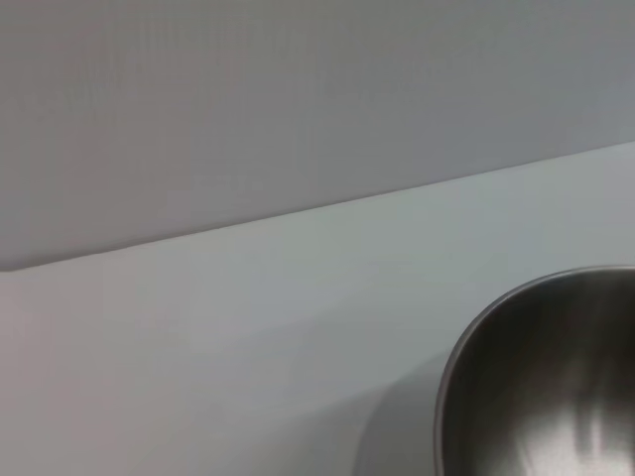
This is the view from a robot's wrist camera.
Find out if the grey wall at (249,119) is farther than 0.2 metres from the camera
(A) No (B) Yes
(B) Yes
